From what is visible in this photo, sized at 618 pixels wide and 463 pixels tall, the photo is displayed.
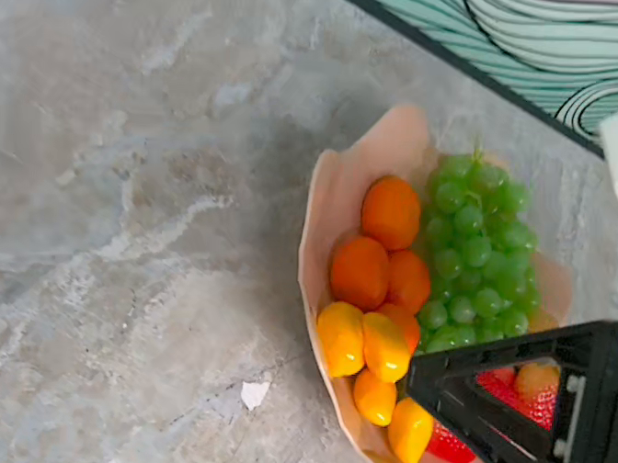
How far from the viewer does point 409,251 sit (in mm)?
406

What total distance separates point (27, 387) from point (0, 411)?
0.58 inches

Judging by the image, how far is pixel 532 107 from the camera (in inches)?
27.71

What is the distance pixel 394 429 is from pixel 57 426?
17.8 cm

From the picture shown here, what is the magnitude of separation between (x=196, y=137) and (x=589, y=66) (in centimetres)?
47.3

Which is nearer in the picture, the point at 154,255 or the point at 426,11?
the point at 154,255

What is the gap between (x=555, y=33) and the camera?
636 mm

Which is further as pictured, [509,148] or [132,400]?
[509,148]

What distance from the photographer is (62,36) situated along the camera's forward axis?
14.10 inches

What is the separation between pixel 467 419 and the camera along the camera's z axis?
8.97 inches

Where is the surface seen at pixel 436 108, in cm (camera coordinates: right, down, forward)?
(11.0, -9.3, 55.3)

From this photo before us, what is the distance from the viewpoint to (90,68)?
1.184ft

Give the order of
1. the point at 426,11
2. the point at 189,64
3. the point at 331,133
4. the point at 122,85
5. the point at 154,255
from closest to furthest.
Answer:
1. the point at 154,255
2. the point at 122,85
3. the point at 189,64
4. the point at 331,133
5. the point at 426,11

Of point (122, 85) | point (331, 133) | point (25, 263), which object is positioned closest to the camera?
point (25, 263)

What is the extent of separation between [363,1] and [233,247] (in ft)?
0.951

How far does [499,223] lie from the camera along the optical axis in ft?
1.358

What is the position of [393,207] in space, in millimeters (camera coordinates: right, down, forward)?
(53, -11, 398)

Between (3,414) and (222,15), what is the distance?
0.910 ft

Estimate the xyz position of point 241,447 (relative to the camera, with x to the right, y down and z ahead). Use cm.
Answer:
(-3.7, 11.2, 32.6)

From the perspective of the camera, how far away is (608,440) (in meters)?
0.176

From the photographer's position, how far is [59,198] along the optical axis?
0.320 meters

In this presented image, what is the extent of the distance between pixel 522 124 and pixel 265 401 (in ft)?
1.382

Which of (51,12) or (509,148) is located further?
(509,148)
